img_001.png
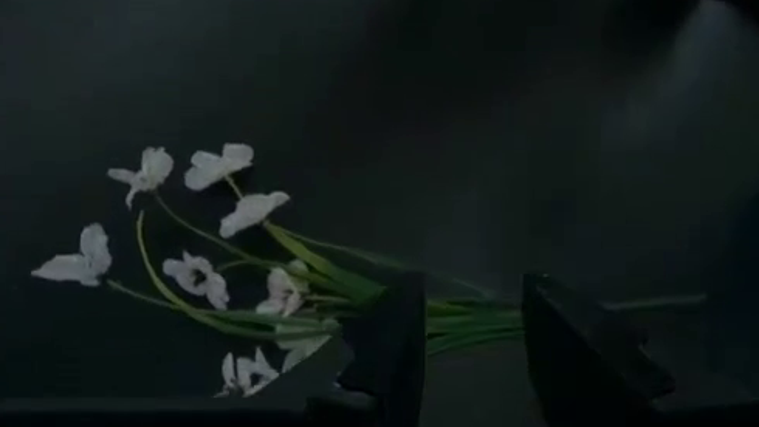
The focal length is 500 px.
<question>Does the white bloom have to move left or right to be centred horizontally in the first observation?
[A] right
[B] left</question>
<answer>A</answer>
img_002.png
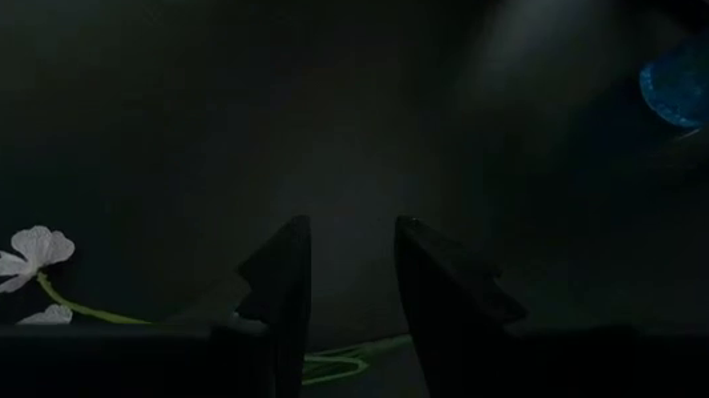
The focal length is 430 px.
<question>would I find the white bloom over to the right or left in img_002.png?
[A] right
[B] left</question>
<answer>B</answer>
